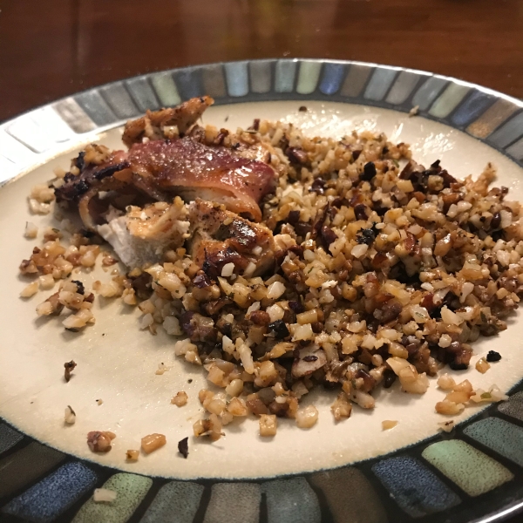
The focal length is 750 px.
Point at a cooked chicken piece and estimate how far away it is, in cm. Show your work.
Position in the image: (172, 177)
Edges: (55, 191), (275, 175)
Size in the image = √((275 - 55)² + (191 - 175)²) = 221 px
Real size ≈ 9.8 cm
Depth = focal length × real size / size in the image = 750 × 9.8 / 221 = 33.3 cm
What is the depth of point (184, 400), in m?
0.272
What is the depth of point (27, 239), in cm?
34.2
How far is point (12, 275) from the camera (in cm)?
32.5
